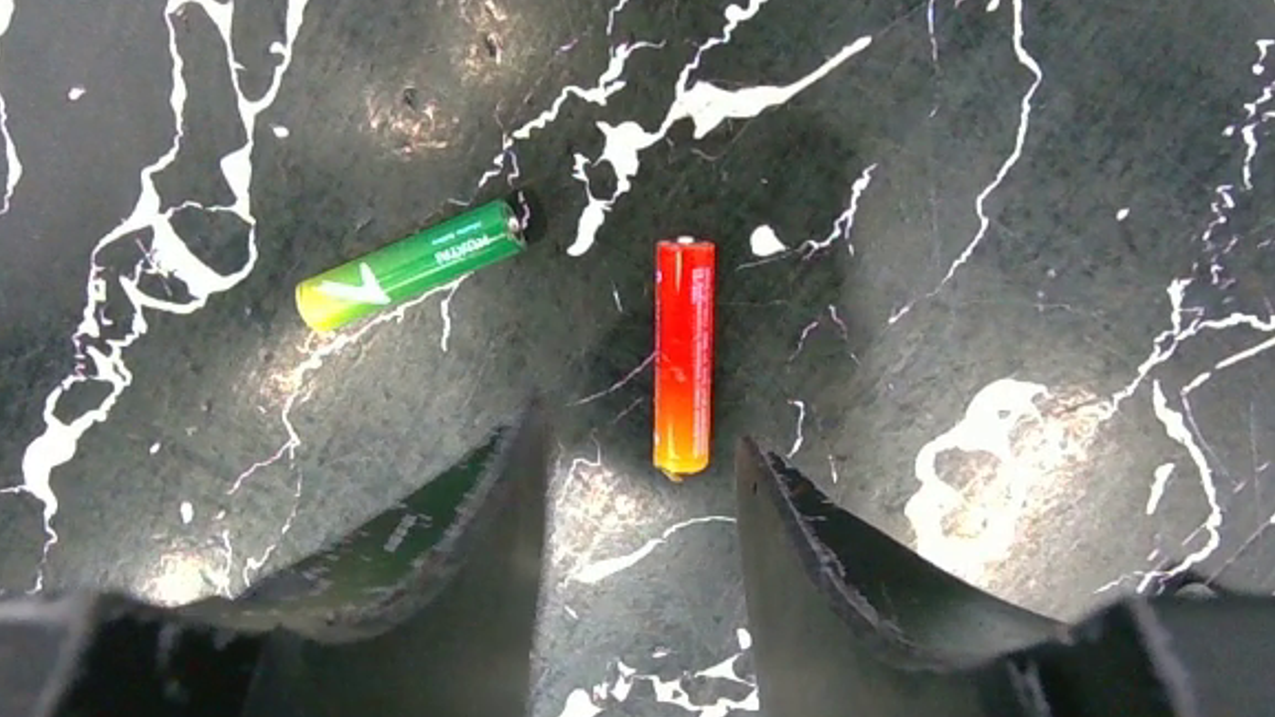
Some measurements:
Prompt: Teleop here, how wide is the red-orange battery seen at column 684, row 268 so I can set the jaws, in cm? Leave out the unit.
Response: 1.0

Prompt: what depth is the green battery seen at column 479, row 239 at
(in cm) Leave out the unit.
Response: 15.3

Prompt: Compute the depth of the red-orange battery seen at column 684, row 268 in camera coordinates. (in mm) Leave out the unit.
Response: 153

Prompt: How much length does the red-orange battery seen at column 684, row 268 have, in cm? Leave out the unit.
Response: 4.4

